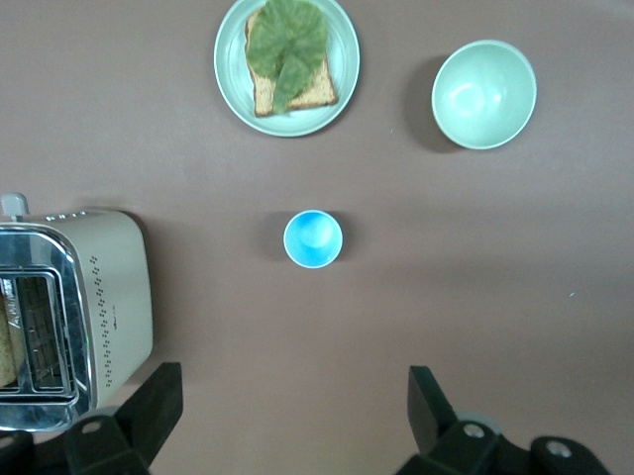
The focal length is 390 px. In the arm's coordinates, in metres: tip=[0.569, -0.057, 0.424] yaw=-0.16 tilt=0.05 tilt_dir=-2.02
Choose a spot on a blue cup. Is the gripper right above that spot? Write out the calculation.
Blue cup: pixel (313, 237)
Where the gripper would land: (317, 244)
Offset right in the image ≈ -0.006 m
Offset up in the image ≈ 0.011 m
Image right, in the arm's axes = (cos(yaw), sin(yaw)) = (cos(-0.16), sin(-0.16)) = (0.987, -0.159)
Image up, in the arm's axes = (-sin(yaw), cos(yaw)) = (0.159, 0.987)
Move = offset right × image right + offset up × image up = -0.006 × (0.987, -0.159) + 0.011 × (0.159, 0.987) = (-0.004, 0.012) m
Goal = tip + move = (0.569, -0.057) + (-0.004, 0.012) = (0.565, -0.045) m
Length of the move = √((-0.004)² + 0.012²) = 0.013 m
Lined up (within 0.02 m)? 0.013 < 0.02, so yes
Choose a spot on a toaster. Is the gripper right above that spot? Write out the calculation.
Toaster: pixel (75, 306)
Where the gripper would land: (317, 244)
Offset right in the image ≈ -0.266 m
Offset up in the image ≈ -0.039 m
Image right, in the arm's axes = (cos(yaw), sin(yaw)) = (cos(-0.16), sin(-0.16)) = (0.987, -0.159)
Image up, in the arm's axes = (-sin(yaw), cos(yaw)) = (0.159, 0.987)
Move = offset right × image right + offset up × image up = -0.266 × (0.987, -0.159) + (-0.039) × (0.159, 0.987) = (-0.269, 0.004) m
Goal = tip + move = (0.569, -0.057) + (-0.269, 0.004) = (0.300, -0.053) m
Length of the move = √((-0.269)² + 0.004²) = 0.269 m
Lined up (within 0.02 m)? 0.269 ≥ 0.02, so no
